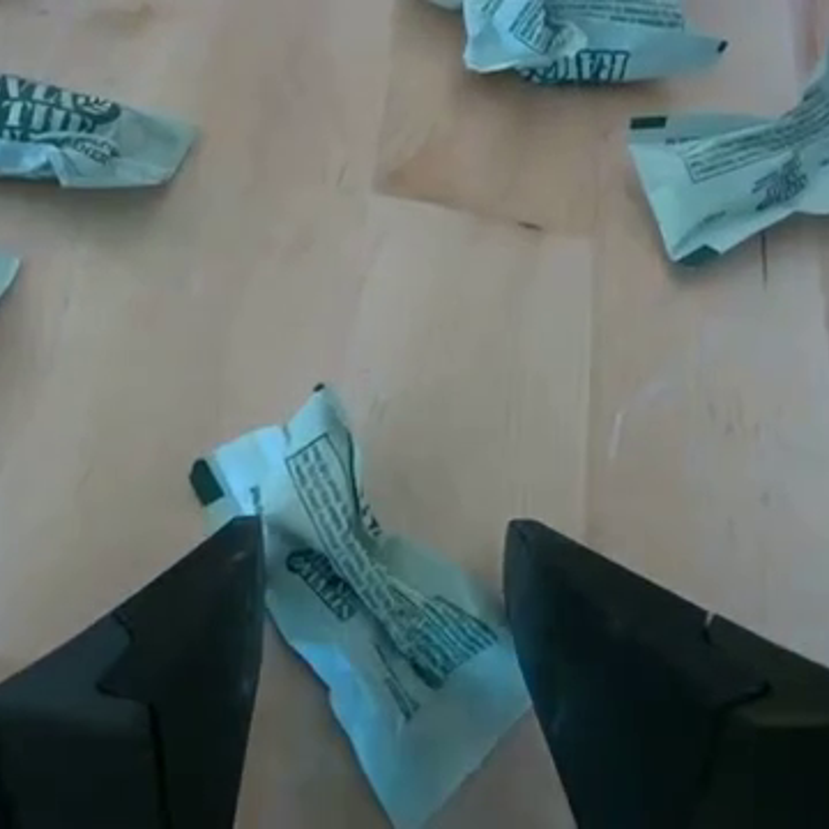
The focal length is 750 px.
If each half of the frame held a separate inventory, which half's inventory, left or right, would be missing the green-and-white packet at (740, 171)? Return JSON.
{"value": "left"}
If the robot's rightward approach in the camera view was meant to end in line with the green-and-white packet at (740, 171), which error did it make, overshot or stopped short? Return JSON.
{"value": "stopped short"}
